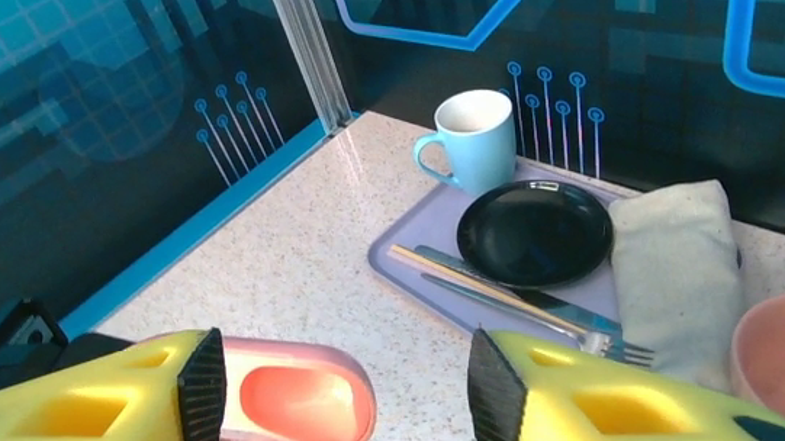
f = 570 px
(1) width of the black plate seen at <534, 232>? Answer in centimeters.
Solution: Close to 14.8 cm.
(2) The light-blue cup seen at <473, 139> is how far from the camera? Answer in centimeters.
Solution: Estimated at 59.8 cm.
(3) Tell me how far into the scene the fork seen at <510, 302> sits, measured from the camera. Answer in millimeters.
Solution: Looks like 529 mm.
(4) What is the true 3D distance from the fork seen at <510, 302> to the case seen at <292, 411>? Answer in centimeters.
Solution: They're about 45.3 cm apart.
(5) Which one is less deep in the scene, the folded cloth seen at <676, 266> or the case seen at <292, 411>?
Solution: The case is closer to the camera.
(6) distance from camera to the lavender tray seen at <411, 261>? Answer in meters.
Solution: The lavender tray seen at <411, 261> sits about 0.607 m away.
